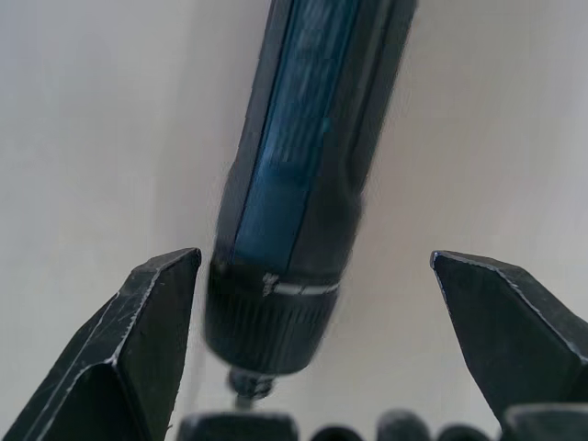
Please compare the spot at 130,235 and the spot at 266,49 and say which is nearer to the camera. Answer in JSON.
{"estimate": "spot at 266,49"}
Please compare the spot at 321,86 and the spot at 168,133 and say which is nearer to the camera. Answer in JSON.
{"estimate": "spot at 321,86"}
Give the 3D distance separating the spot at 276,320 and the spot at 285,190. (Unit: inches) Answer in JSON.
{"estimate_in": 1.2}
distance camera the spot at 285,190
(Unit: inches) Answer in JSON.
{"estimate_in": 3.2}
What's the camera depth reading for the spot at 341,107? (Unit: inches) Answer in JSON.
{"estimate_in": 3.1}
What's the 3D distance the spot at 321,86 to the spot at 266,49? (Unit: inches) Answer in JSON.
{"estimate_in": 0.6}
